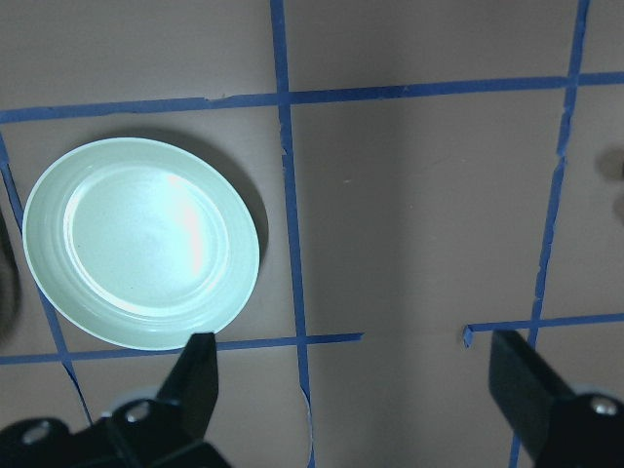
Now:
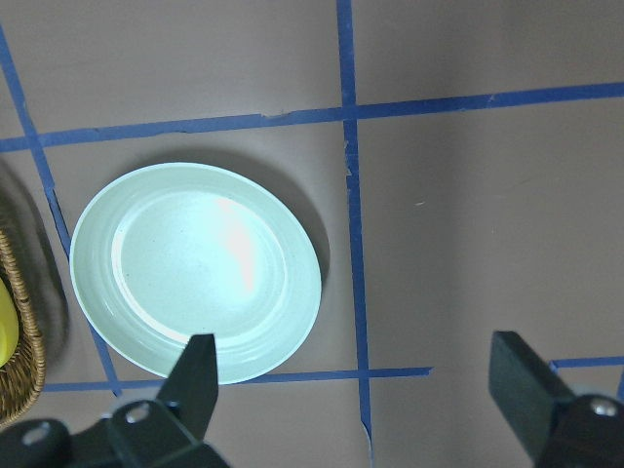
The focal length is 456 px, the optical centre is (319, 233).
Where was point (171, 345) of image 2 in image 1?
[120, 314]
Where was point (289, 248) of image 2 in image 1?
[230, 220]
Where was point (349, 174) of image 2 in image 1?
[284, 153]
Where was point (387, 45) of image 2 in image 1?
[315, 39]
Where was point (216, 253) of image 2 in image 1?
[164, 226]
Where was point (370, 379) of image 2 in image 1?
[308, 346]
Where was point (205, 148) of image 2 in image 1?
[153, 127]
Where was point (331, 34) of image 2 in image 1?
[266, 28]
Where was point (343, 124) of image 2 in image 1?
[278, 108]
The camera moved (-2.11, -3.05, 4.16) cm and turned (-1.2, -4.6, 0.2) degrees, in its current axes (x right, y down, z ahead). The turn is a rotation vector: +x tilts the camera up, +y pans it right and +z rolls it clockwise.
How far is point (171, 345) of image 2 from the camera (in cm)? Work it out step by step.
Match in image 1: (120, 314)
Lens distortion: small
With the camera's turn undone = (120, 314) rotated by (1.2, 4.6, -0.2) degrees = (163, 302)
Parallax in y = 302 - 345 = -43 px
Pixels from centre = 302 - 233 = 69 px
Depth = (focal length * move down - pixels from centre * move ahead) / parallax = (456 * (-3.05) - 69 * 4.16) / (-43) = (-1390.8 - 287.04) / (-43) = -1677.84 / (-43) = 39.0 cm
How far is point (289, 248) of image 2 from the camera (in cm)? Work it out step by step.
Match in image 1: (230, 220)
Lens distortion: small
With the camera's turn undone = (230, 220) rotated by (1.2, 4.6, -0.2) degrees = (267, 211)
Parallax in y = 211 - 248 = -37 px
Pixels from centre = 211 - 233 = -22 px
Depth = (focal length * move down - pixels from centre * move ahead) / parallax = (456 * (-3.05) - (-22) * 4.16) / (-37) = (-1390.8 - (-91.52)) / (-37) = -1299.28 / (-37) = 35.1 cm
